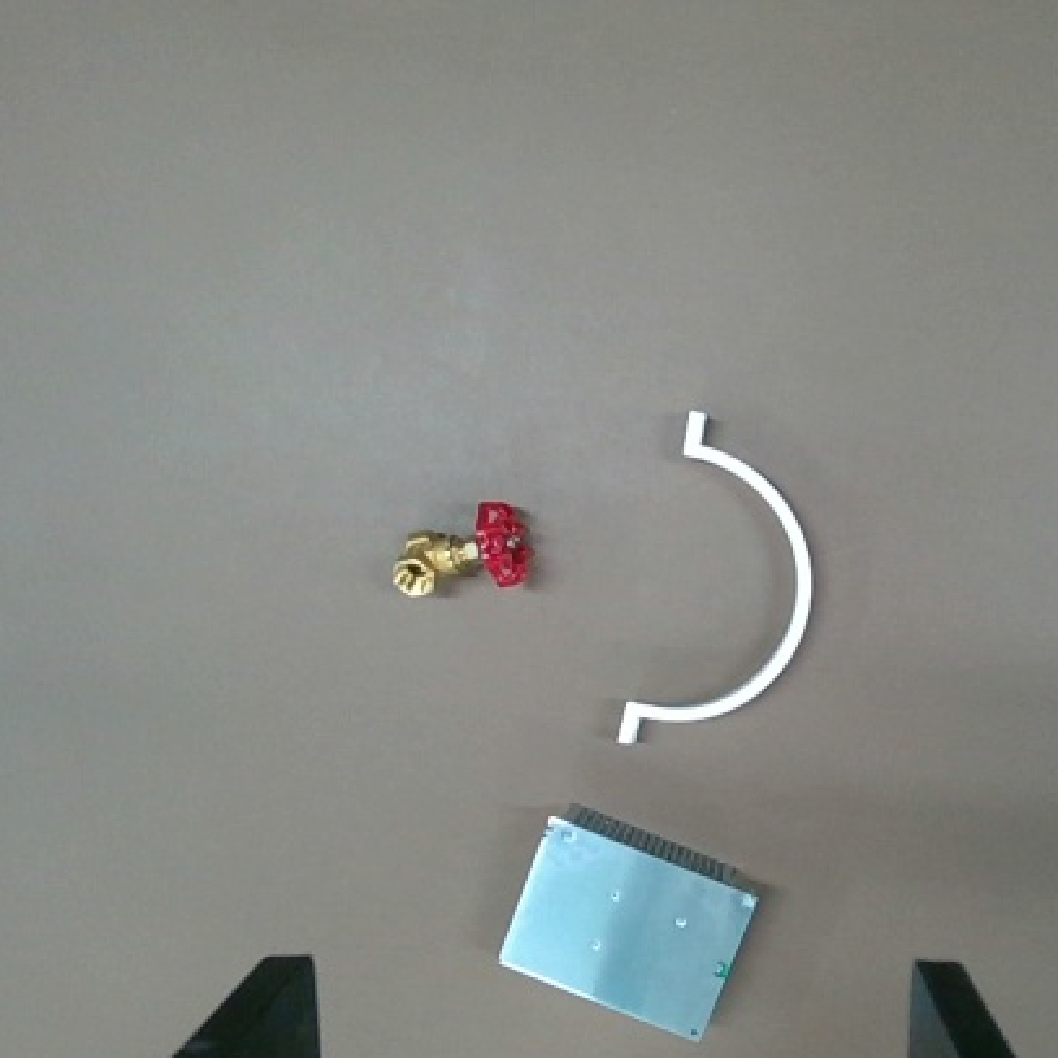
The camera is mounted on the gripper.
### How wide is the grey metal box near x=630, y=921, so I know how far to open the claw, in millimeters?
128

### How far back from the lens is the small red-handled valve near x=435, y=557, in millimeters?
584

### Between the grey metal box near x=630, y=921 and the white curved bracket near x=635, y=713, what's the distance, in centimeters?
12.2

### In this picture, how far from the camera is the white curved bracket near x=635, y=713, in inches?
23.2

